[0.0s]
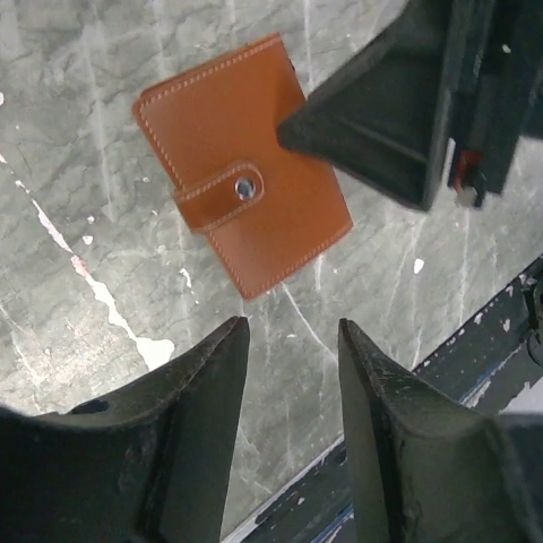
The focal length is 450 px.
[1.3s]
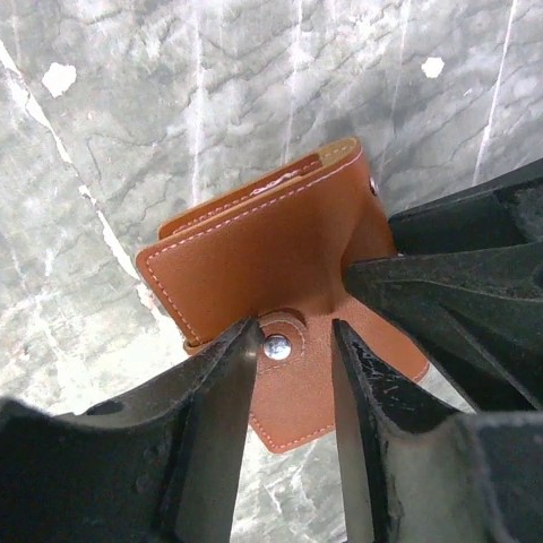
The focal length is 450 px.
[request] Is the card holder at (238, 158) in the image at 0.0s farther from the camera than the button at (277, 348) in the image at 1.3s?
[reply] yes
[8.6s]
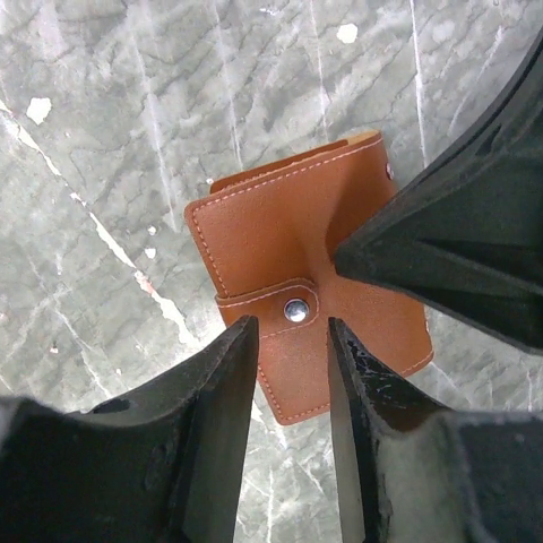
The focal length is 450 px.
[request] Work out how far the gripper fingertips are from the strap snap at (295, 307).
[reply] 2.5cm
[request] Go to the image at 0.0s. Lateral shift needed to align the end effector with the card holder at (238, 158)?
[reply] 3.5cm left
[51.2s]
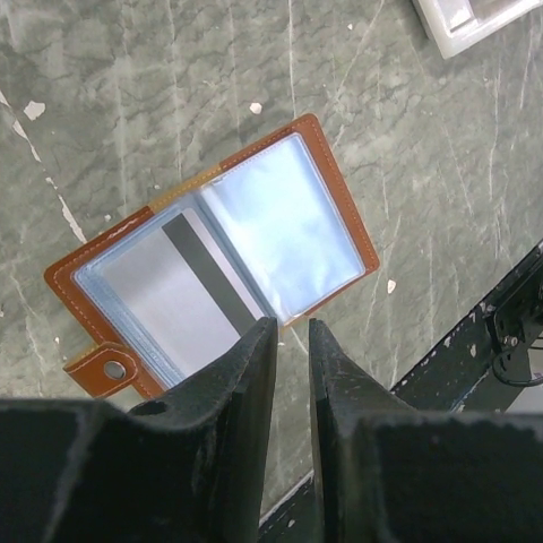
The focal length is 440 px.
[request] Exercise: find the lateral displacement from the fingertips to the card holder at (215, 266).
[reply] 5.2cm left
